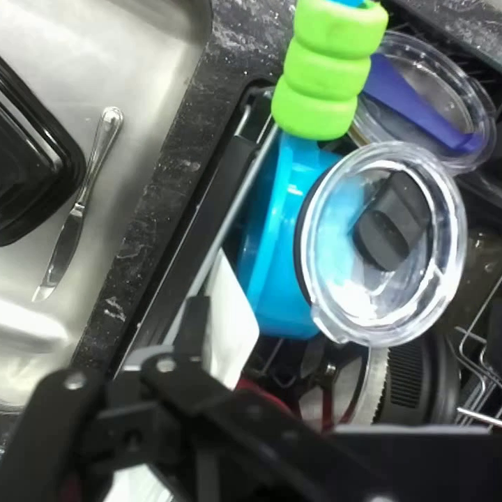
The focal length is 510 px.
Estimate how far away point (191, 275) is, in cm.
28.3
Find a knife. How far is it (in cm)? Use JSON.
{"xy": [111, 117], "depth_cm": 52.2}
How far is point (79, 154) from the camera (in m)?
0.526
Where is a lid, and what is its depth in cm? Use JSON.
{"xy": [381, 231], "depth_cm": 22.8}
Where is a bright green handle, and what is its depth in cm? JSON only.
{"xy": [337, 30], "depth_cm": 19.8}
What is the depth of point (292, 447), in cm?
8.2
